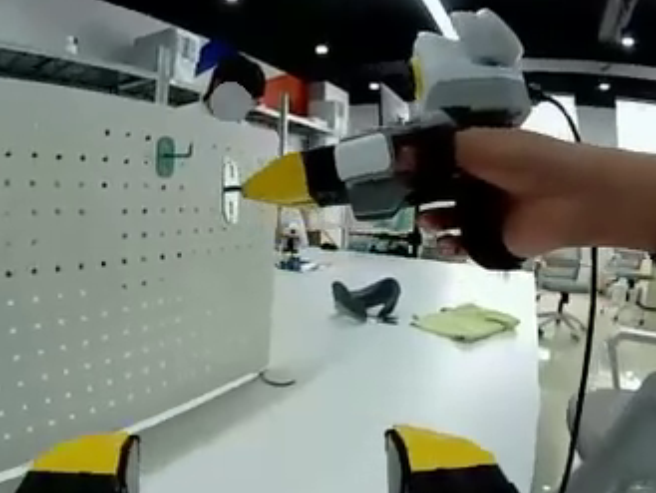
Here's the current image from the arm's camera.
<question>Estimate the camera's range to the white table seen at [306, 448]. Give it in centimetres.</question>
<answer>44.1</answer>
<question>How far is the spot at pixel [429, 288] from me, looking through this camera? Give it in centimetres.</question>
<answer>138.2</answer>
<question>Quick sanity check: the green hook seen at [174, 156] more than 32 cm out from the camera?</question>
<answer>yes</answer>
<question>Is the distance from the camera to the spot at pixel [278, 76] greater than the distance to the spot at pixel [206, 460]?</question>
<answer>yes</answer>
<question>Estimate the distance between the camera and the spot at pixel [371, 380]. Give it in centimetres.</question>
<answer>64.5</answer>
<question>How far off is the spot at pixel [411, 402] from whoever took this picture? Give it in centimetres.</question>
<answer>57.2</answer>
